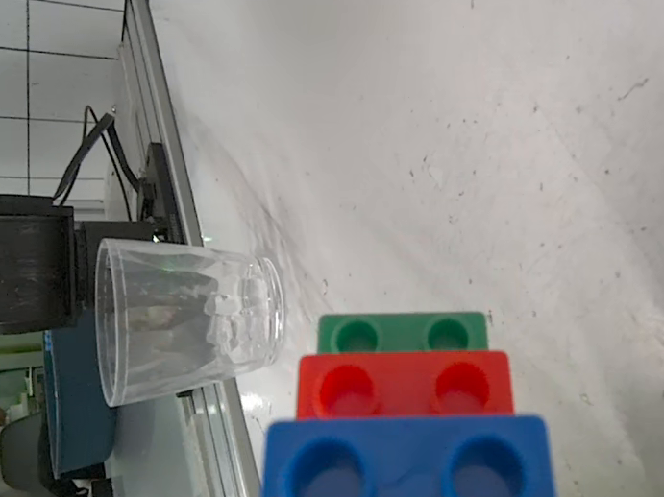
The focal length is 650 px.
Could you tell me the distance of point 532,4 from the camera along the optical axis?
0.16 metres

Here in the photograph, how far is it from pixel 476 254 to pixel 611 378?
2.23 inches

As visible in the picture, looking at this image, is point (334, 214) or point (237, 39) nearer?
point (334, 214)

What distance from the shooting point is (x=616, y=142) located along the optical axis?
0.461ft

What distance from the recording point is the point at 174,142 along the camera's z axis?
52.5cm

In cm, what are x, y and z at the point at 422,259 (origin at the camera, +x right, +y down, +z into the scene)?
(3.1, 0.4, 21.2)

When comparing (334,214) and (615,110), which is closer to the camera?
(615,110)

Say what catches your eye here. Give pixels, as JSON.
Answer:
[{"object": "dark green brick", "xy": [400, 334]}, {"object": "clear cup", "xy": [186, 320]}]

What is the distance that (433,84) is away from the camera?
0.673ft

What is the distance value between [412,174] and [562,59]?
7.2 centimetres

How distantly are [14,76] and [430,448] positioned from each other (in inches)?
29.84

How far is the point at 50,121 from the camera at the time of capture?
0.78 m

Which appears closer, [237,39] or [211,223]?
[237,39]

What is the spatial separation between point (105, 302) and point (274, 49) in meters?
0.14

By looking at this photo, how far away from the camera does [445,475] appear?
6.8cm

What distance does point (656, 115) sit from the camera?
0.429ft

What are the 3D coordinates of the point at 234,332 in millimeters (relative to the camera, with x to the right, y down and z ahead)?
(-46, 39, 325)

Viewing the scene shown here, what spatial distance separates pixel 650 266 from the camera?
0.433ft
